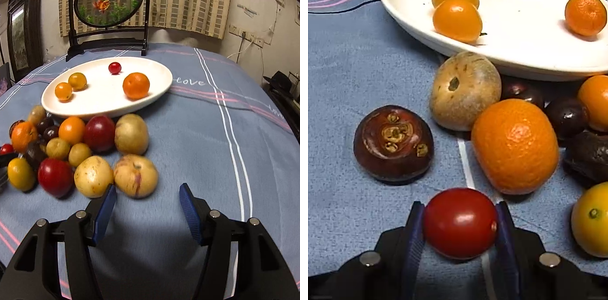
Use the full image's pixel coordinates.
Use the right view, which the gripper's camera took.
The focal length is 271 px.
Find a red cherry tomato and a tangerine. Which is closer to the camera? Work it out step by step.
Red cherry tomato: at (460, 229), depth ~ 10.0 cm
Tangerine: at (586, 14), depth ~ 21.9 cm
Depths: 10.0 < 21.9
Closer to the camera: red cherry tomato
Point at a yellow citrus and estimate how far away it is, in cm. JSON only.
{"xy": [606, 218], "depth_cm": 10.1}
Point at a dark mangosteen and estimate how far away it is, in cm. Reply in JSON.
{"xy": [394, 145], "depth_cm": 12.9}
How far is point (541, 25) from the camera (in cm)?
24.7
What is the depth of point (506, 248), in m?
0.09
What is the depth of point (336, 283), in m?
0.06
